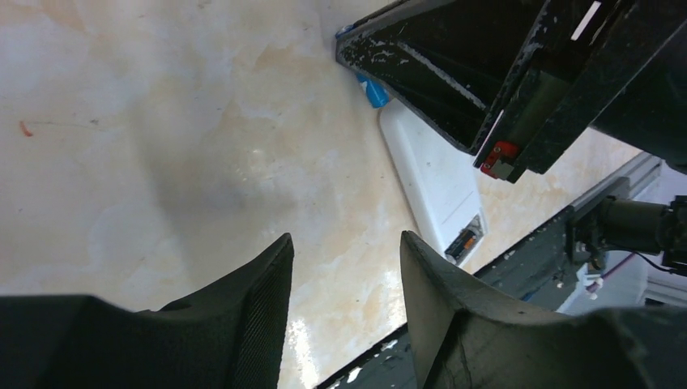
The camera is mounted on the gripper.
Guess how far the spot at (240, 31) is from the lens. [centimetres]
14.5
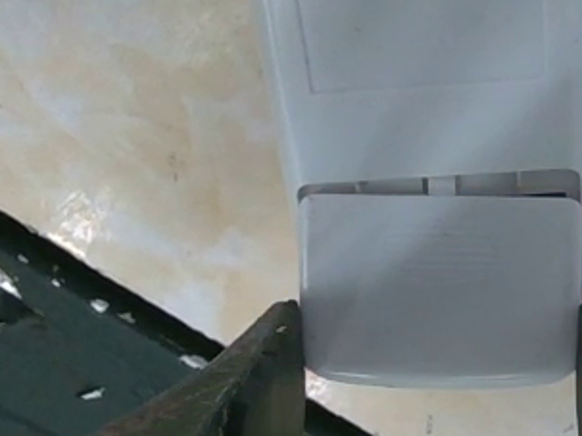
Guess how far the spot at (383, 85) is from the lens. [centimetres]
13.1
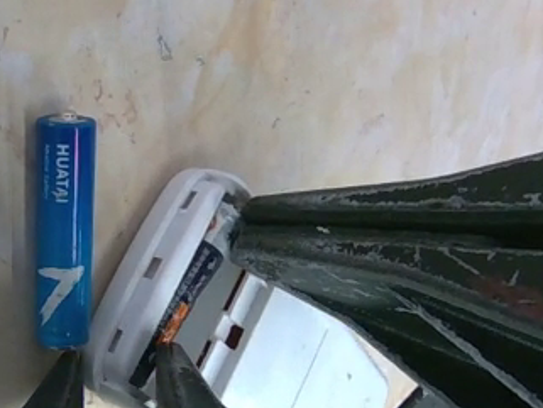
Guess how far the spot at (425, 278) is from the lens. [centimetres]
12.7
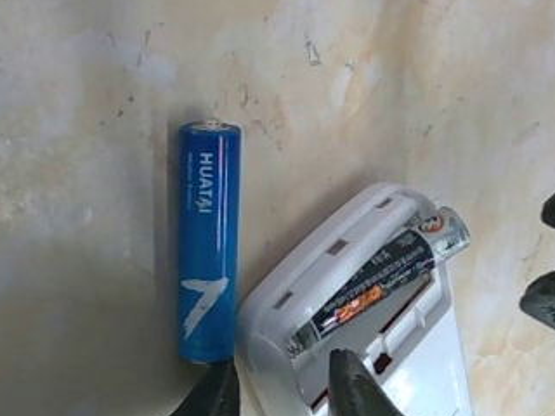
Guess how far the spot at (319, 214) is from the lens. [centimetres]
16.1
